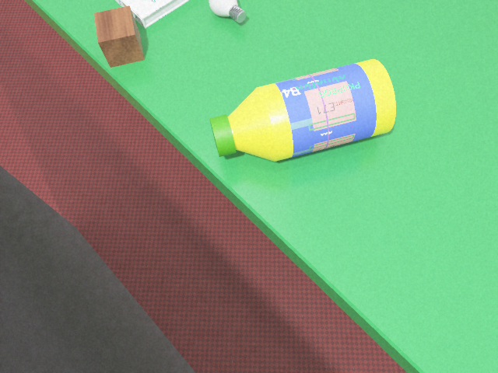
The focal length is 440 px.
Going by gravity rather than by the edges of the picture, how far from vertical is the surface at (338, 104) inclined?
61 degrees

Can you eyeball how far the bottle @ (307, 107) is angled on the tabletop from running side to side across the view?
15 degrees

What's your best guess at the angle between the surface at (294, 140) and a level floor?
65 degrees

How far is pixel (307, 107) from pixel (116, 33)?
0.186 meters

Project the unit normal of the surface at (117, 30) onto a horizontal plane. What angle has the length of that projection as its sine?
0 degrees

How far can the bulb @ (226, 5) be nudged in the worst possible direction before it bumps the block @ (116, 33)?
0.071 meters

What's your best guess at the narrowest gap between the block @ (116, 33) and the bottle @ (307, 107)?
0.111 meters

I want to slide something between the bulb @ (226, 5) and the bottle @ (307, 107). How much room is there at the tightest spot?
0.097 meters

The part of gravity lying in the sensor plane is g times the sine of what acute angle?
25 degrees

